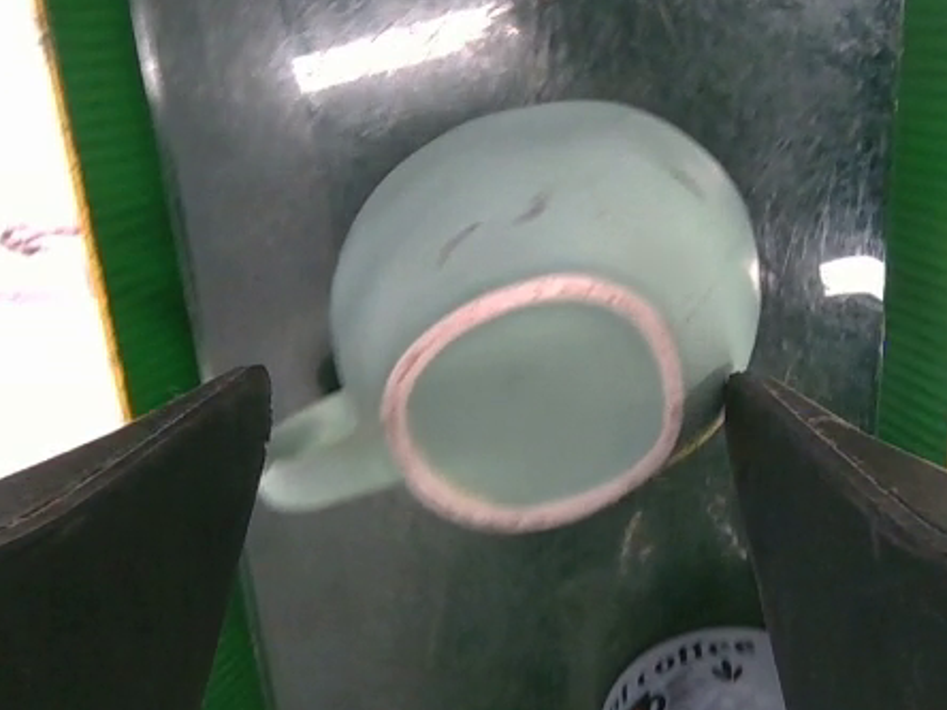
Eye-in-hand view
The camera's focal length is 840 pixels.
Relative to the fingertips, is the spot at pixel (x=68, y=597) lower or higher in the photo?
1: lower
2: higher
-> 1
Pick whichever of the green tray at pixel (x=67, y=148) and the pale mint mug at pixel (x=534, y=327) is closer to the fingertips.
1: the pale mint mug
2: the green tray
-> 1
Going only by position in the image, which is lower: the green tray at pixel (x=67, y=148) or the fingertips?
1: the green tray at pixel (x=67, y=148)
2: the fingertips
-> 2
